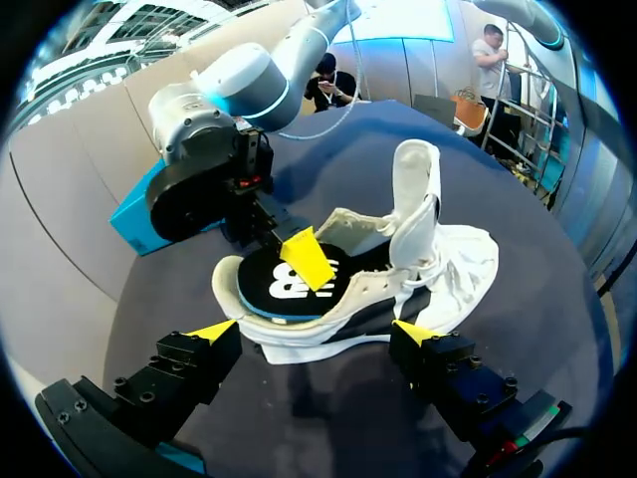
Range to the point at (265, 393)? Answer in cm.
Around 18.0 centimetres.
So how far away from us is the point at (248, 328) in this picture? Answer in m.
Approximately 0.148 metres.
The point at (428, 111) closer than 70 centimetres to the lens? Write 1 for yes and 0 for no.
0
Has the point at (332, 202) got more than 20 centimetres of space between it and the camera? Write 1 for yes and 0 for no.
1
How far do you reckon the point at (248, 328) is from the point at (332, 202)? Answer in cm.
It comes to 26.2 centimetres.
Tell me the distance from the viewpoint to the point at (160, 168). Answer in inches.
Depth: 21.2 inches.
